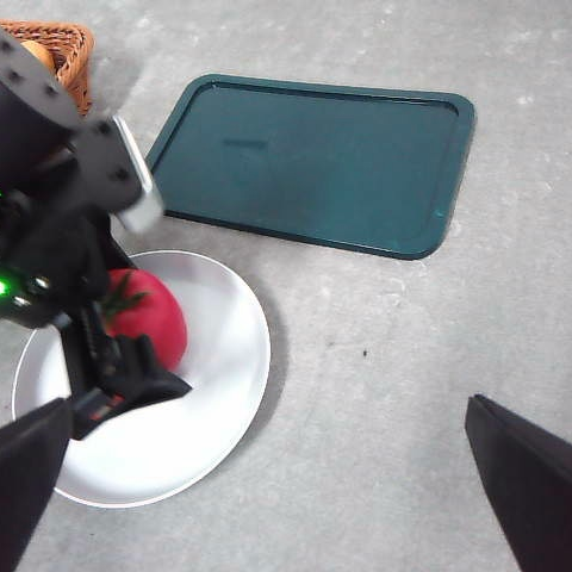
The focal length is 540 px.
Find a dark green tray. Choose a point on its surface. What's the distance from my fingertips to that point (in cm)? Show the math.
Where the fingertips would meet: at (272, 413), depth ≈ 12.3 cm
Dark green tray: at (331, 166), depth ≈ 44.7 cm
Ahead = object depth - fingertip depth = 44.7 - 12.3 = 32.4 cm
Right of the fingertips ≈ 5.2 cm
Down from the fingertips ≈ -12.8 cm
Straight-line distance = sqrt(ahead^2 + right^2 + down^2) = sqrt(32.4^2 + 5.2^2 + (-12.8)^2) = 35.2 cm
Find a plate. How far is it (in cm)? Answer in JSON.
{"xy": [156, 449], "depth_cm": 35.4}
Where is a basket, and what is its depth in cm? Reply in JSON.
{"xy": [69, 42], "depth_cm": 51.4}
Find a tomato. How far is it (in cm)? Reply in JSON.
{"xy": [141, 306], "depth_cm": 32.2}
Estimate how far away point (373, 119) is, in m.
0.46
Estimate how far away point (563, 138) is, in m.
0.42
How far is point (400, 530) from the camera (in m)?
0.31
